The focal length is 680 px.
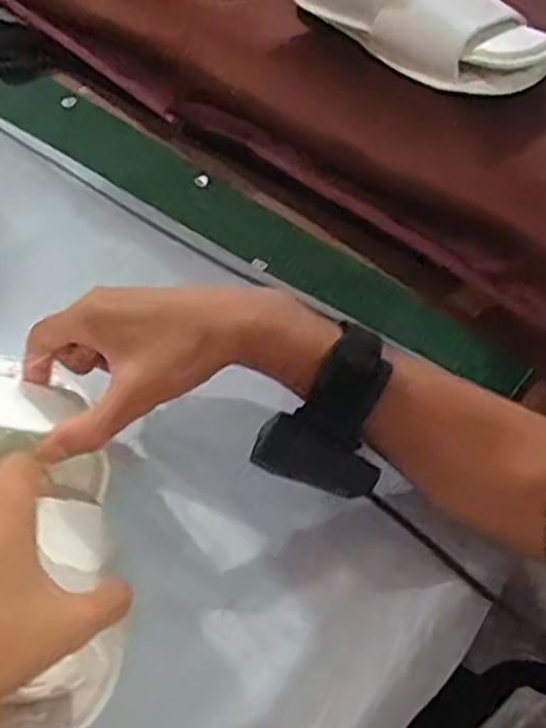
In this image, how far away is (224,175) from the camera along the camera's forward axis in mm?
620

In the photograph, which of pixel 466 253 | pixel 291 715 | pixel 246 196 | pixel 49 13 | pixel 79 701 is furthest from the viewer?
pixel 49 13

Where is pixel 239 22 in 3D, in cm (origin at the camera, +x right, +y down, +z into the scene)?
(-2.9, -29.9, 59.3)

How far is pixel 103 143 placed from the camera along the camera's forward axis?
66.4cm

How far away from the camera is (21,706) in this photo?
0.30m

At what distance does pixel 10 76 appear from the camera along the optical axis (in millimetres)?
734

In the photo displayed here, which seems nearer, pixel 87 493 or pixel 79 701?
pixel 79 701

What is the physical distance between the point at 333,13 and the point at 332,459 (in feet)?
1.15

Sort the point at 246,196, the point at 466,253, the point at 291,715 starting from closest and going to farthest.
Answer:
the point at 291,715, the point at 466,253, the point at 246,196

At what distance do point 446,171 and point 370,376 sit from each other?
0.19 metres

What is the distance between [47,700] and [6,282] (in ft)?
1.16

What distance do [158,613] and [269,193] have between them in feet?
1.25

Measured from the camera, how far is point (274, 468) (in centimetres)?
40.0

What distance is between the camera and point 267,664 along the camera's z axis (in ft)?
1.23

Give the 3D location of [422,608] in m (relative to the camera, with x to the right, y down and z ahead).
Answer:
(0.086, 0.141, 0.396)

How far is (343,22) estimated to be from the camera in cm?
52.4

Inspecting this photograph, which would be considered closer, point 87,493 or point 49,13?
point 87,493

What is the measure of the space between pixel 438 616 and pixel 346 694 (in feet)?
0.22

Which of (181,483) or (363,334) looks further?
(181,483)

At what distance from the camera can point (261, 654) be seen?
1.240ft

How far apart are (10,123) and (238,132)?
0.26 meters

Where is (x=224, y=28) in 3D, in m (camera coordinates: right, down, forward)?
(-0.043, -0.299, 0.604)

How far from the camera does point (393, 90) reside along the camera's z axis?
0.52m
